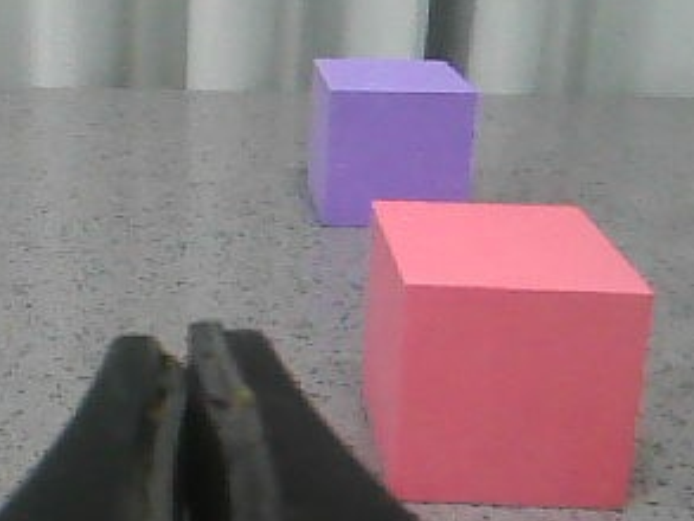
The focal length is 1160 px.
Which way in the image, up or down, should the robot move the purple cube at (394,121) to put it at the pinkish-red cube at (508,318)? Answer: down
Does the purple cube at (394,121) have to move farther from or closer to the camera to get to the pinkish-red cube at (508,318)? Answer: closer
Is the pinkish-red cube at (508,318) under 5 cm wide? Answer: no
